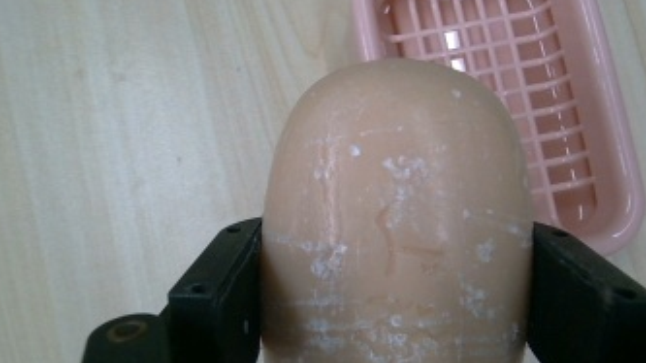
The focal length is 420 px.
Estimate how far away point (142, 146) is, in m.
0.18
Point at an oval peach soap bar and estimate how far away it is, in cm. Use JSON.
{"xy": [396, 255], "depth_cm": 6.8}
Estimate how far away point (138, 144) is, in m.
0.18
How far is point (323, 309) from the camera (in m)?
0.07
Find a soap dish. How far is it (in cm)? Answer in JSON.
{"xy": [516, 33], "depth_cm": 16.0}
